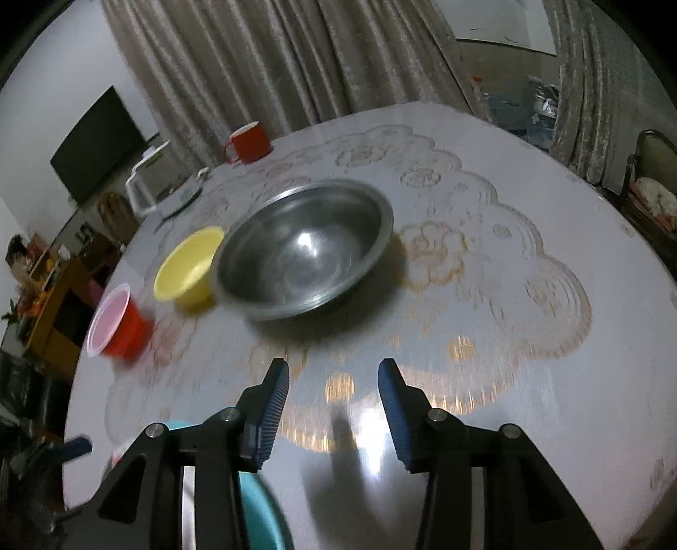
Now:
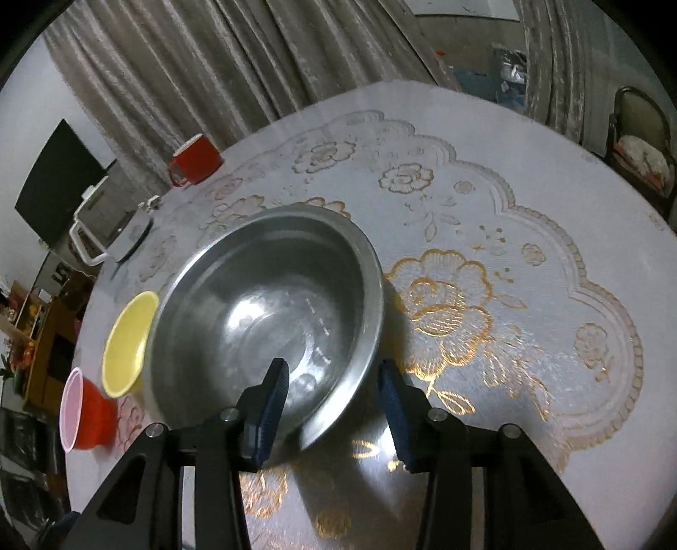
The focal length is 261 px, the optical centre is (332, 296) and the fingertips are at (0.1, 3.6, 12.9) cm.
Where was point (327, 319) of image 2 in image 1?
[354, 255]
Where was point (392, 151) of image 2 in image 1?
[413, 158]
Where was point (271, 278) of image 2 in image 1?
[317, 225]
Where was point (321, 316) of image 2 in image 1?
[349, 253]
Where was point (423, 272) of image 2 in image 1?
[421, 234]
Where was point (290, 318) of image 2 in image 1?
[327, 252]
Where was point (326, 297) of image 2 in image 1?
[355, 241]
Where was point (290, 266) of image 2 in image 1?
[333, 219]
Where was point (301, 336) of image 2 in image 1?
[333, 264]
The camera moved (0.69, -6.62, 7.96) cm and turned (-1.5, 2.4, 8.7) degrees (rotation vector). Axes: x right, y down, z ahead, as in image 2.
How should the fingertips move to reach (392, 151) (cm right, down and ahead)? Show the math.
Match in image 1: (413, 158)
Lens distortion: too large to triangulate
Estimated depth ≈ 27.0 cm
Right of the camera ≈ 7.0 cm
Down from the camera ≈ -17.2 cm
From the fingertips = (right, down, depth) - fingertips = (7.0, -17.2, 27.0) - (0.1, 3.6, 12.9) = (6.9, -20.8, 14.1) cm
If I closed now, would that point be between the fingertips? no
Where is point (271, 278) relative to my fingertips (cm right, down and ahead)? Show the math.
Match in image 1: (317, 225)
Lens distortion: small
With the camera's turn undone = (317, 225) rotated by (1.5, -2.4, -8.7) degrees = (295, 221)
Disparity in y = 221 - 278 = -57 px
Pixels from centre = 221 - 296 = -75 px
Depth = (focal length × move down - pixels from centre × move ahead) / disparity = (261 × (-6.62) - (-75) × 7.96) / (-57) = (-1727.82 - (-597)) / (-57) = -1130.82 / (-57) = 19.8 cm
Right of the camera ≈ -4.8 cm
Down from the camera ≈ -1.4 cm
From the fingertips = (right, down, depth) - fingertips = (-4.8, -1.4, 19.8) - (0.1, 3.6, 12.9) = (-4.9, -5.0, 6.9) cm
If I closed now, would that point be between the fingertips? no
